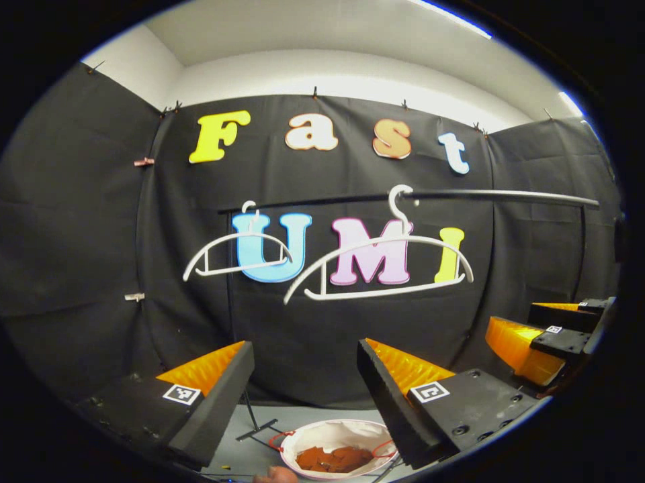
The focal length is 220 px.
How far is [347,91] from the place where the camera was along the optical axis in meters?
0.915

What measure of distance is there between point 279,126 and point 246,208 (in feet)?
2.003

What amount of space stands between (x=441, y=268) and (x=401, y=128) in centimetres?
80.6

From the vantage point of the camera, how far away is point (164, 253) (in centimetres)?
79.2

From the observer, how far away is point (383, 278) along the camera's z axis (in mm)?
871

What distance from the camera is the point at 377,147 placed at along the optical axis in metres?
0.897

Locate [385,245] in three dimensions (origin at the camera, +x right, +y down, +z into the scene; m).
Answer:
(0.268, 0.020, 0.875)

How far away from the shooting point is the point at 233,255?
0.826 metres

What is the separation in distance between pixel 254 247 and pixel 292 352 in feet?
1.873

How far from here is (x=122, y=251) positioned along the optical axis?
0.632 m

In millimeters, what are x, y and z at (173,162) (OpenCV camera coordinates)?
(-712, -447, 792)

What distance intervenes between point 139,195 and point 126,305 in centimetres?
59.9

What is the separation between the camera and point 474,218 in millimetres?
930

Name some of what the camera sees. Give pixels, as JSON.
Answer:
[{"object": "rail", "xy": [478, 196]}]

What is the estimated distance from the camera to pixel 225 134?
0.826 m
